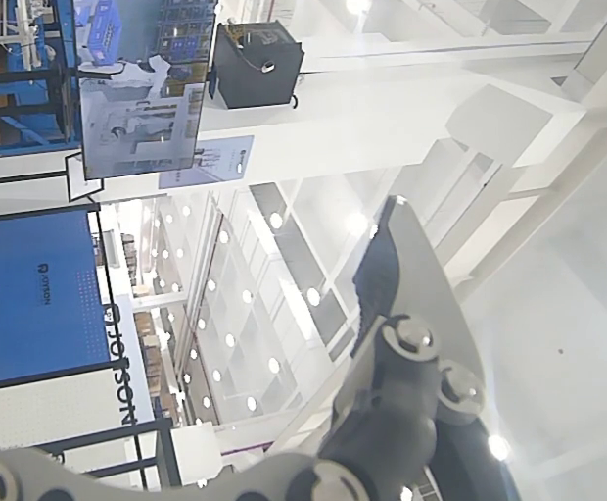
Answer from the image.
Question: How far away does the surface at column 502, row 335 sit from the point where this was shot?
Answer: 904.8 centimeters

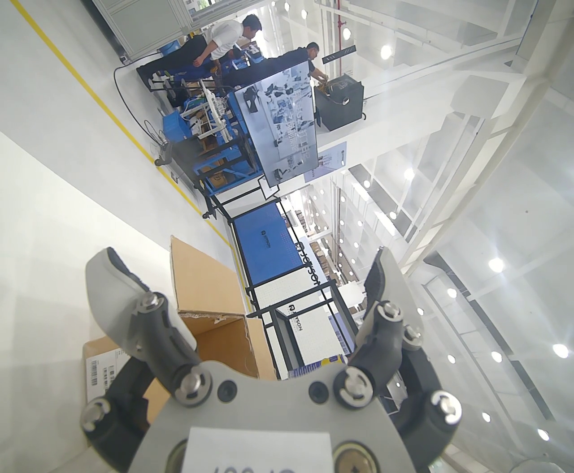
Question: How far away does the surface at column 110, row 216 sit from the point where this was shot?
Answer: 45.9 centimeters

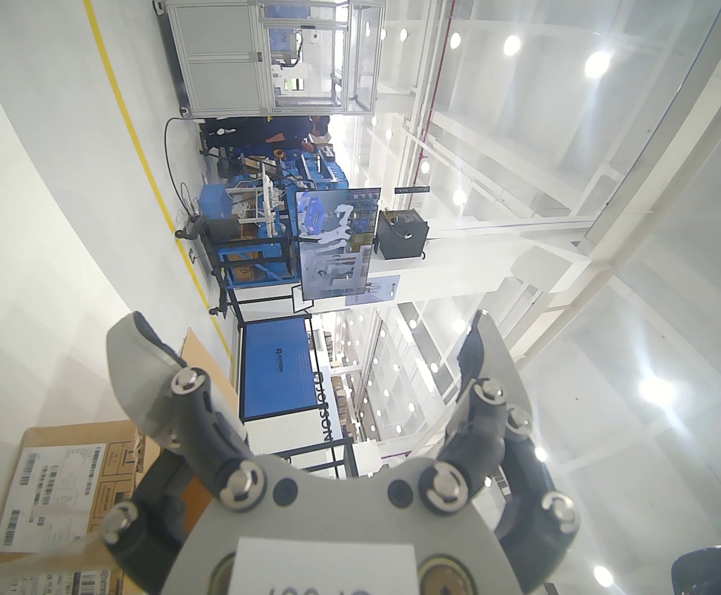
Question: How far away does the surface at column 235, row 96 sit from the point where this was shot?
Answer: 254.9 centimeters

